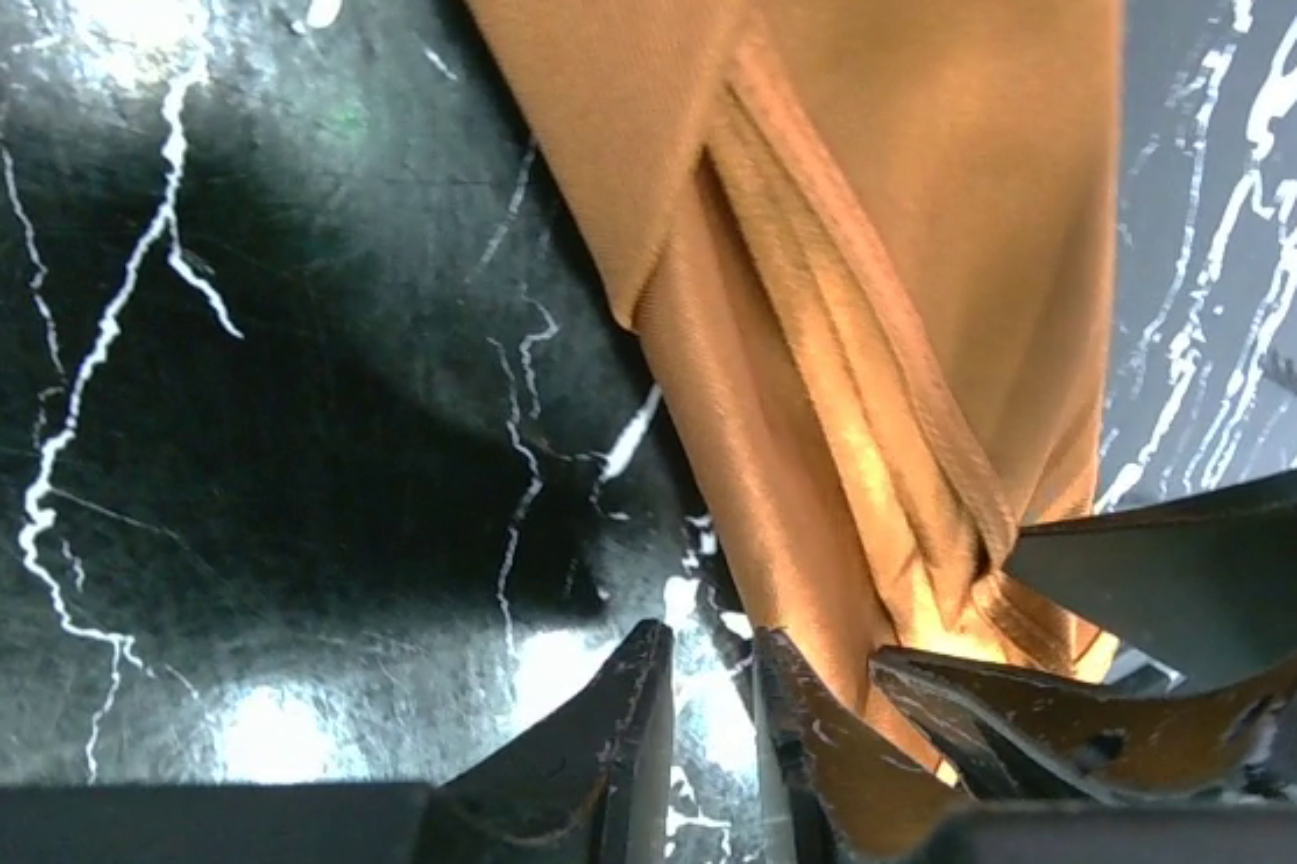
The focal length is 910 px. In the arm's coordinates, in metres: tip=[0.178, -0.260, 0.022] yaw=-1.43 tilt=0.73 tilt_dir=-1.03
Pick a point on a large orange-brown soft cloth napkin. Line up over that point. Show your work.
Large orange-brown soft cloth napkin: pixel (837, 173)
Spot straight below the gripper: (665, 603)
Gap right in the picture ≈ 0.021 m
Gap up in the picture ≈ 0.071 m
Picture right, in the arm's axes = (cos(yaw), sin(yaw)) = (cos(-1.43), sin(-1.43)) = (0.140, -0.990)
Picture up, in the arm's axes = (-sin(yaw), cos(yaw)) = (0.990, 0.140)
Move = gap right · picture right + gap up · picture up = 0.021 · (0.140, -0.990) + 0.071 · (0.990, 0.140) = (0.073, -0.011) m
Target = tip + move = (0.178, -0.260) + (0.073, -0.011) = (0.251, -0.271) m
Distance to move = √(0.073² + (-0.011)²) = 0.074 m
Already lined up (within 0.02 m)? 0.074 ≥ 0.02, so no
